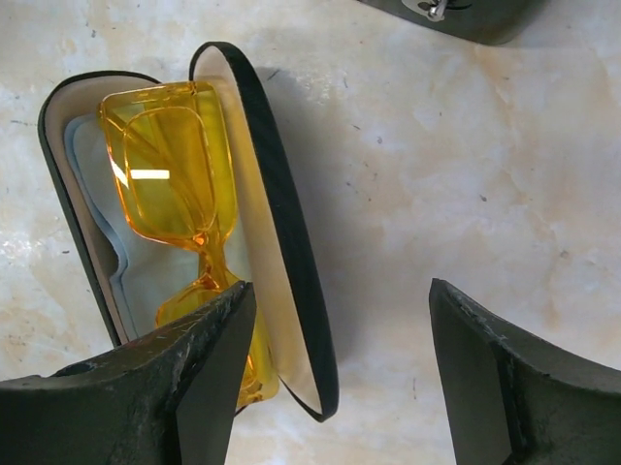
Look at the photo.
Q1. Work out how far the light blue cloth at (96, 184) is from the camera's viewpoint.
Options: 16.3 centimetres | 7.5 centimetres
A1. 16.3 centimetres

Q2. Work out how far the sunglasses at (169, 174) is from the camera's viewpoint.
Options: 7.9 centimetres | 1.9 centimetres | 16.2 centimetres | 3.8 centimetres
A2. 16.2 centimetres

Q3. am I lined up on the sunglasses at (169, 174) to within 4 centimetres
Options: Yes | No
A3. No

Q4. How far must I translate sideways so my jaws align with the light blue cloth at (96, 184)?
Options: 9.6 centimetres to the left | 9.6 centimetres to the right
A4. 9.6 centimetres to the left

